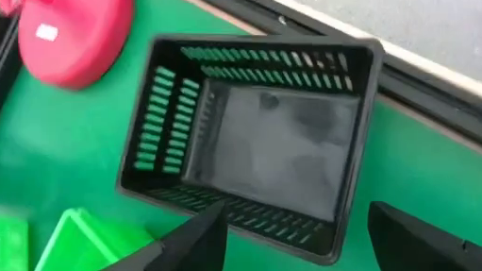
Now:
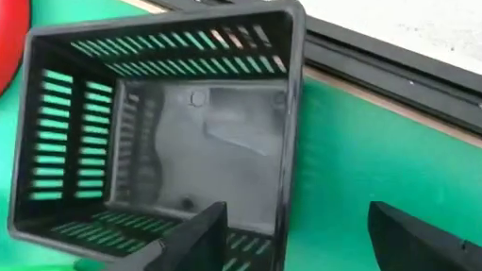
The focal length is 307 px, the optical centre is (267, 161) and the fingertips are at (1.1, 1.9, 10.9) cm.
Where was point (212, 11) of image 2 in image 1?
[308, 40]
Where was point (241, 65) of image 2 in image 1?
[316, 81]
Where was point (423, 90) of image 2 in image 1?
[466, 116]
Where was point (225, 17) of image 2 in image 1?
[318, 45]
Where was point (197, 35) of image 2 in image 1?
[290, 54]
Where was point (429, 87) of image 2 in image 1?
[471, 114]
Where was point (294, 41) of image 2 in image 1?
[373, 70]
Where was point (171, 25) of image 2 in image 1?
[271, 45]
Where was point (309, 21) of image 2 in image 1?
[384, 56]
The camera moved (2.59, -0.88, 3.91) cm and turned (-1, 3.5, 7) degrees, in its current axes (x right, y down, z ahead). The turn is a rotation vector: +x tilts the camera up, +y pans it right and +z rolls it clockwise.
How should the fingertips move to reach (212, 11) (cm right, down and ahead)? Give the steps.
In image 1: (308, 40)
Lens distortion: small
With the camera's turn undone = (308, 40) rotated by (1, -3.5, -7) degrees = (274, 31)
Parallax in x = 274 - 212 = 62 px
Pixels from centre = 274 - 267 = 7 px
Depth = (focal length * move right - pixels from centre * move ahead) / parallax = (307 * 2.59 - 7 * 3.91) / 62 = (795.13 - 27.37) / 62 = 767.76 / 62 = 12.4 cm
Right of the camera = (x - centre x) * depth / focal length = (212 - 267) * 12.4 / 307 = -2.2 cm
Down from the camera = (y - centre y) * depth / focal length = (11 - 161) * 12.4 / 307 = -6.1 cm
From the fingertips = (right, down, depth) - fingertips = (-2.2, -6.1, 12.4) - (1.1, 1.9, 10.9) = (-3.3, -8.0, 1.5) cm
Between the fingers? no
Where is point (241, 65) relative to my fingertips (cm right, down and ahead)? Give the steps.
In image 1: (316, 81)
Lens distortion: small
With the camera's turn undone = (316, 81) rotated by (1, -3.5, -7) degrees = (287, 72)
Parallax in x = 287 - 241 = 46 px
Pixels from centre = 287 - 267 = 20 px
Depth = (focal length * move right - pixels from centre * move ahead) / parallax = (307 * 2.59 - 20 * 3.91) / 46 = (795.13 - 78.2) / 46 = 716.93 / 46 = 15.6 cm
Right of the camera = (x - centre x) * depth / focal length = (241 - 267) * 15.6 / 307 = -1.3 cm
Down from the camera = (y - centre y) * depth / focal length = (65 - 161) * 15.6 / 307 = -4.9 cm
From the fingertips = (right, down, depth) - fingertips = (-1.3, -4.9, 15.6) - (1.1, 1.9, 10.9) = (-2.4, -6.8, 4.7) cm
Between the fingers? no
